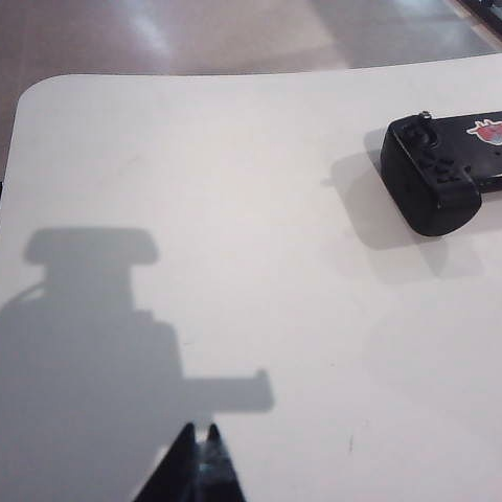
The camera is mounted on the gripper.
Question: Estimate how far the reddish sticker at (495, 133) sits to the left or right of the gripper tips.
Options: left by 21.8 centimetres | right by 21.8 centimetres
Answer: right by 21.8 centimetres

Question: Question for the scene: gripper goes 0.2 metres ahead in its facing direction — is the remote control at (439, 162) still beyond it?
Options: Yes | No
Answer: Yes

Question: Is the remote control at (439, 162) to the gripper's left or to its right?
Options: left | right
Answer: right

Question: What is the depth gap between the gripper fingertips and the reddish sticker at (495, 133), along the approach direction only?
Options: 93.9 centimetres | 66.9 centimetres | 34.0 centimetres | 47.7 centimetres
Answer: 34.0 centimetres

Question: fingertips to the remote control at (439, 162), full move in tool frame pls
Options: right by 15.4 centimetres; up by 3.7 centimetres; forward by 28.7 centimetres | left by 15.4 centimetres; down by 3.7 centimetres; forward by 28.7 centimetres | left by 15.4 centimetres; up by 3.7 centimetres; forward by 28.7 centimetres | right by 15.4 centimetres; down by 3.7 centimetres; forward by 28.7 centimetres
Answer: right by 15.4 centimetres; down by 3.7 centimetres; forward by 28.7 centimetres

